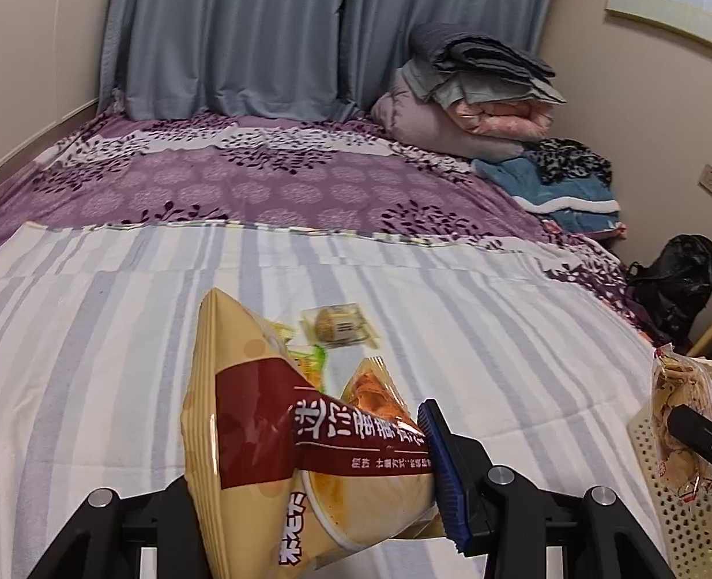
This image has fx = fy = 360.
Between the surface at (628,223) and the surface at (280,100), how far is it?
A. 30.6 in
B. 100.8 in
C. 55.6 in
Answer: C.
What's the camera's distance to the surface at (131,172)?
A. 28.3 in
B. 40.9 in
Answer: A.
Give me the depth of the surface at (121,274).
A. 22.8 in
B. 9.2 in
C. 14.5 in
D. 36.0 in
Answer: C.
Depth order question: does the surface at (260,346) come after the surface at (628,223) going away from the camera?
A. No
B. Yes
Answer: A.
